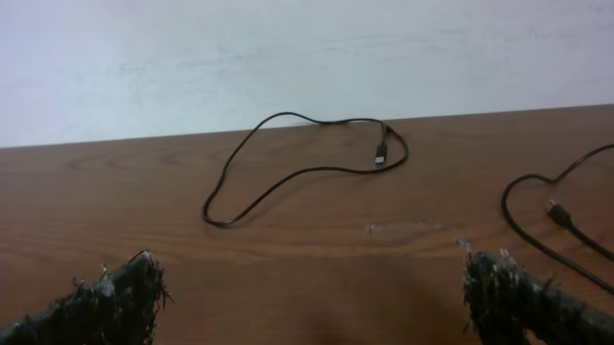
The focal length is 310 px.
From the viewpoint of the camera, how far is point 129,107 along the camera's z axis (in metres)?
0.636

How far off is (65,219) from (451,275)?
0.496 meters

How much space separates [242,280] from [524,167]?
0.397 metres

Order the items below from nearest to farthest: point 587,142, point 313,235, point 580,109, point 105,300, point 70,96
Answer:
point 105,300, point 313,235, point 587,142, point 580,109, point 70,96

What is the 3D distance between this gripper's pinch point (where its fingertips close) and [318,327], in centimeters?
19.2

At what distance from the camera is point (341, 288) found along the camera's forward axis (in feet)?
0.951

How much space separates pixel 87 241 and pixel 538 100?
75.5cm

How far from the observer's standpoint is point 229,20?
538 millimetres

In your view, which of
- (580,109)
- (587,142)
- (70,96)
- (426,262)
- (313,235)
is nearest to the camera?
(426,262)

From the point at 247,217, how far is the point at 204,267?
8.6 cm

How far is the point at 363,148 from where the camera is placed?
20.47 inches

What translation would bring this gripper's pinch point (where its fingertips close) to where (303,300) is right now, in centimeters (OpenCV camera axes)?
(0.0, 8.4, 18.9)

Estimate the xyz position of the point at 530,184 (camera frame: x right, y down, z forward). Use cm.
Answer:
(28.5, 1.7, 38.9)

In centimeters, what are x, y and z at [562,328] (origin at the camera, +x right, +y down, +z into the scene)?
(5.0, 3.0, 6.0)

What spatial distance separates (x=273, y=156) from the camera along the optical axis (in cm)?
52.8

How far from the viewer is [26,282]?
0.341 m

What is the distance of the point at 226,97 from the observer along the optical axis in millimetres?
608

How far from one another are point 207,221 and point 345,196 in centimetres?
18.0

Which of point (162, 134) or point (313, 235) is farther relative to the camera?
point (162, 134)

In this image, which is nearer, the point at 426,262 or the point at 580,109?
the point at 426,262

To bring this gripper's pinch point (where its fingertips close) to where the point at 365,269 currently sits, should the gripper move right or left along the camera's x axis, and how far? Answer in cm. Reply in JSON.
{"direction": "right", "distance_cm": 6.0}

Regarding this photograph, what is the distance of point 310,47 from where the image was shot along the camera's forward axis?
54.9cm

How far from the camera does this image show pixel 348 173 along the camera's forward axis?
458mm

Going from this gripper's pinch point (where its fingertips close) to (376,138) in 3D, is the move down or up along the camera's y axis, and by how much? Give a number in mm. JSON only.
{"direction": "up", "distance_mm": 92}

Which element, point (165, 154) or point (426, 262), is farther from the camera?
point (165, 154)

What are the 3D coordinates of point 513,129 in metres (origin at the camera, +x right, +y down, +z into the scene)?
(0.351, -0.069, 0.516)

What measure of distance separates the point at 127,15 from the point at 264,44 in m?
0.248
